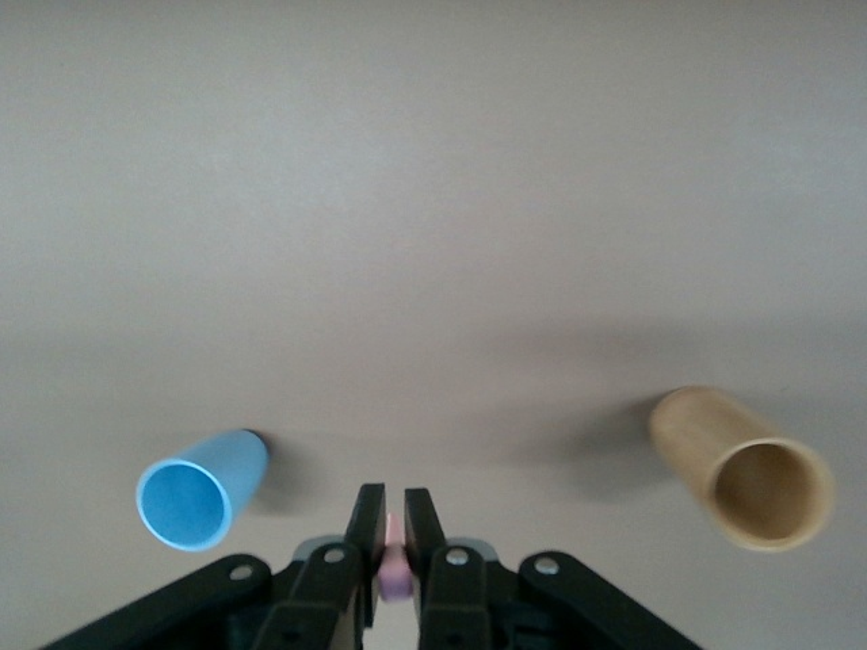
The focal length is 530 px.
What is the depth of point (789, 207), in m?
0.430
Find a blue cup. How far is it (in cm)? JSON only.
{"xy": [191, 494], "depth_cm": 47.8}
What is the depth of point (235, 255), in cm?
48.5
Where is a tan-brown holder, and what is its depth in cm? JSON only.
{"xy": [763, 484], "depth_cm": 38.7}
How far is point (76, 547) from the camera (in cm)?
55.9
